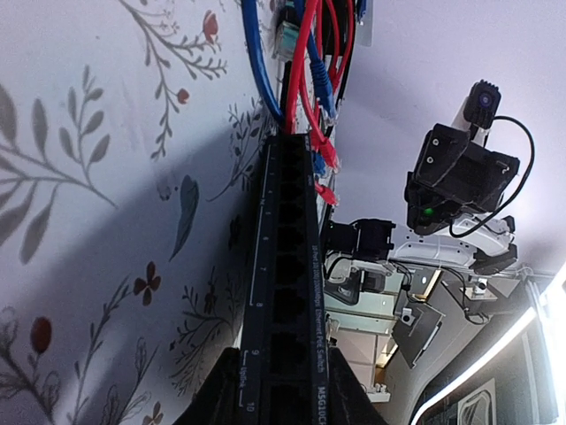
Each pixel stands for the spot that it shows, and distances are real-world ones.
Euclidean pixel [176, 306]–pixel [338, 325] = 4082mm
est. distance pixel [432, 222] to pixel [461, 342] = 4313mm
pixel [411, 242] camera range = 584mm
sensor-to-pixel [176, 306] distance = 99mm
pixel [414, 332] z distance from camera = 895mm
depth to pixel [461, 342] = 3496mm
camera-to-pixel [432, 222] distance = 422mm
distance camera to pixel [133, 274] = 75mm
